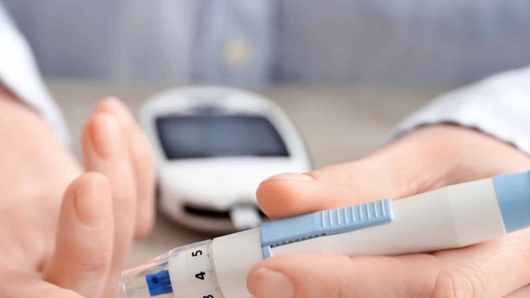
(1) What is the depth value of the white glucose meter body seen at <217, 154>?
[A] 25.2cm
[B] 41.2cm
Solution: [B] 41.2cm
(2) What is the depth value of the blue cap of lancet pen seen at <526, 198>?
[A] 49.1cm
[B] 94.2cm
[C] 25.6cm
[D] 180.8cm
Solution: [C] 25.6cm
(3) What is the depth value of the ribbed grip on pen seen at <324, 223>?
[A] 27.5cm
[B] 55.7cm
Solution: [A] 27.5cm
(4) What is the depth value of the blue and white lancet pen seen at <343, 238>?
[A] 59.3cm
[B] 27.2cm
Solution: [B] 27.2cm
